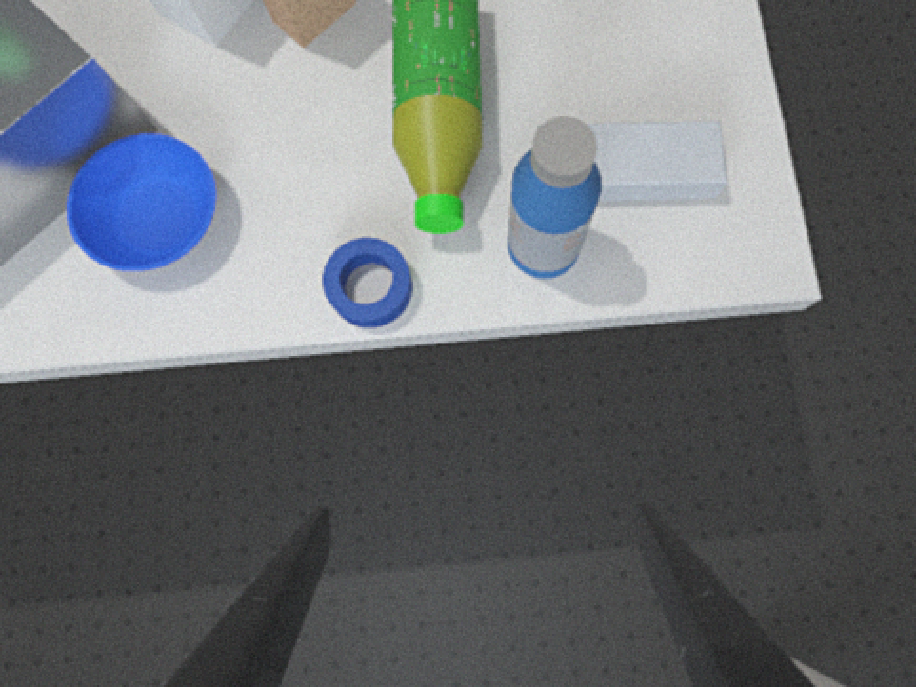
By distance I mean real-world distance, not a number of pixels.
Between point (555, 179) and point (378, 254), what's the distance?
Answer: 6 inches
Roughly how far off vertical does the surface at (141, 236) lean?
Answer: 88°
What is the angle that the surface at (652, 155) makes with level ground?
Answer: 0°
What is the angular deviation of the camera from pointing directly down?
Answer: 13°
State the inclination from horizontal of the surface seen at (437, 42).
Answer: 5°
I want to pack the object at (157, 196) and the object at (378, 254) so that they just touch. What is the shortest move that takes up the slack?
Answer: 3 inches
